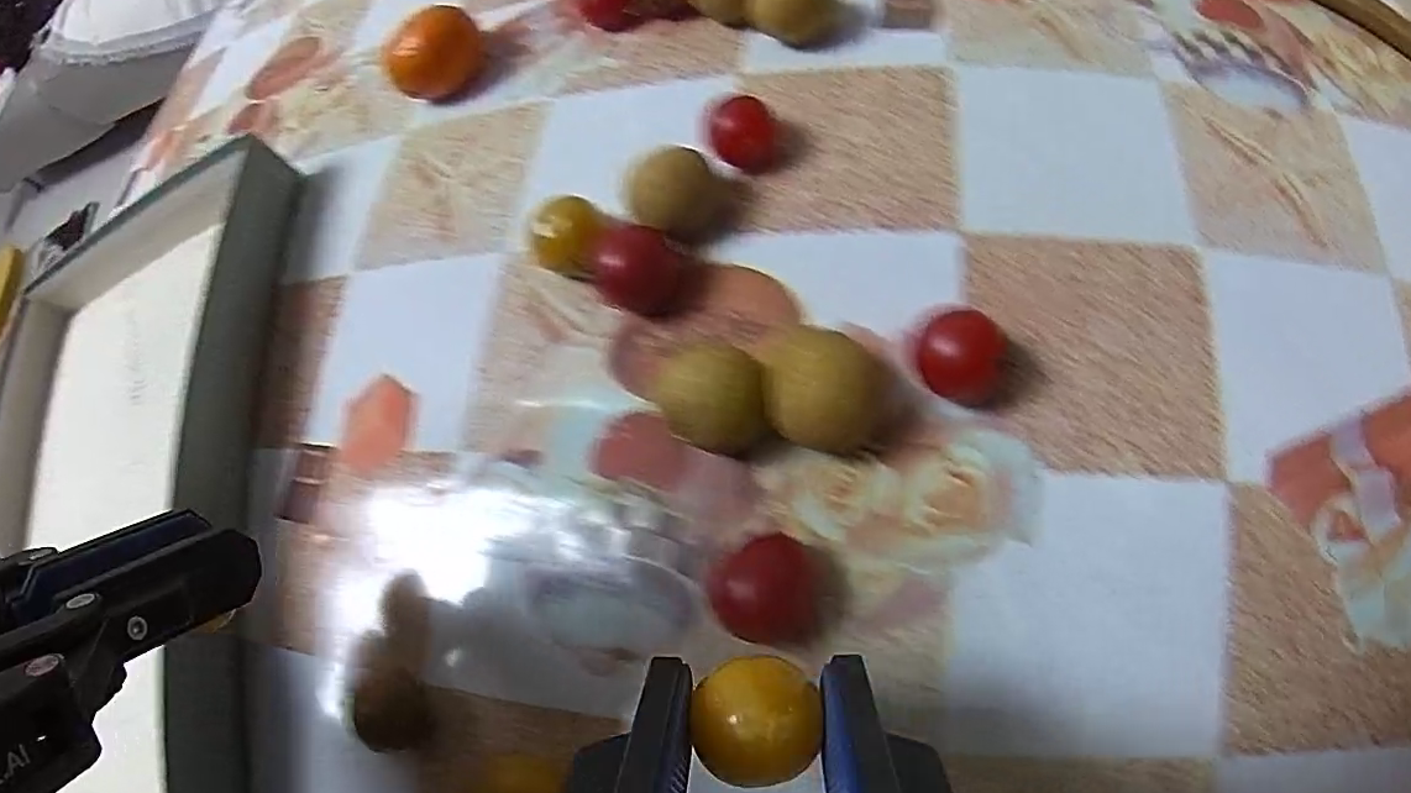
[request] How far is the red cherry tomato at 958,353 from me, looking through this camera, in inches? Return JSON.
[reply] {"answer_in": 6}
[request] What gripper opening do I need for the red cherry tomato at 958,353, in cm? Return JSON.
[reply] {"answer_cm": 2}
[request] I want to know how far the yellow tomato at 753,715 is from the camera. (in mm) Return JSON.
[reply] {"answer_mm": 105}
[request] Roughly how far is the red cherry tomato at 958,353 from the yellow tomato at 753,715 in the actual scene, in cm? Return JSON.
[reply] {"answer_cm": 9}
